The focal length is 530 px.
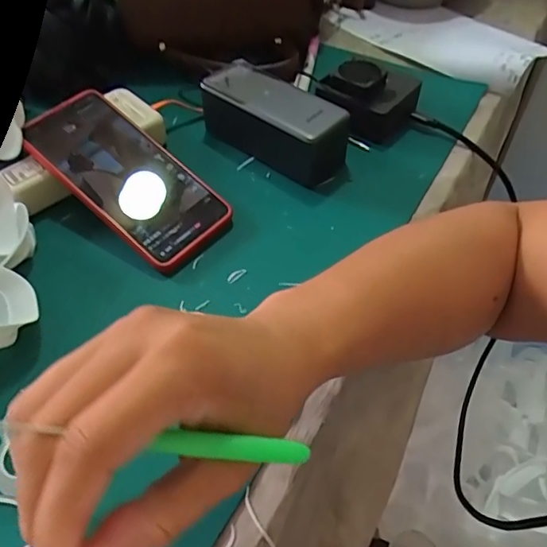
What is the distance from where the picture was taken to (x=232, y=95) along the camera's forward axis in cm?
43.7

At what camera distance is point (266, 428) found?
0.19 meters

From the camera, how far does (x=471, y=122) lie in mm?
532

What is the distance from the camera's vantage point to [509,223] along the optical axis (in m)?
0.36

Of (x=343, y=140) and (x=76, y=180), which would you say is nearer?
(x=76, y=180)

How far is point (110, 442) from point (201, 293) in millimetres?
220

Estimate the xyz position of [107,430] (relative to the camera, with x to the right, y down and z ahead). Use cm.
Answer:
(-4.9, 4.6, 15.5)

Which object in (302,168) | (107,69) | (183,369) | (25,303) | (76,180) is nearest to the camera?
(183,369)

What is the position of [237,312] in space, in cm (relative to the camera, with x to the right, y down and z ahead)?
(-2.5, 2.6, 36.1)

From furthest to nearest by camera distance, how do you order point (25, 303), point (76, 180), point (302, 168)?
point (302, 168) → point (76, 180) → point (25, 303)

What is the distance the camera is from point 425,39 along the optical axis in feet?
1.86

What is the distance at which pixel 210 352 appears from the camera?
0.17 m

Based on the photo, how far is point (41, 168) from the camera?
40.6 cm

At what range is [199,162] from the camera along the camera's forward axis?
1.531 ft

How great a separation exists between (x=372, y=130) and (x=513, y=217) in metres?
0.15

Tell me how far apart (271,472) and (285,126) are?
0.26m

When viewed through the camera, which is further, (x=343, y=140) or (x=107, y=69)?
(x=107, y=69)

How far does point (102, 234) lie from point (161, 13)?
25.2cm

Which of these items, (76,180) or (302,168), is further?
(302,168)

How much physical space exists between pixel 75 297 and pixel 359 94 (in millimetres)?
286

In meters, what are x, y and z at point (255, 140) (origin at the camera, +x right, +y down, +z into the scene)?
(-0.015, -0.113, 0.446)

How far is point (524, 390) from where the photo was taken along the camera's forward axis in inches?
32.36

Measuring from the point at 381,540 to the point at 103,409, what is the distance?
489 mm
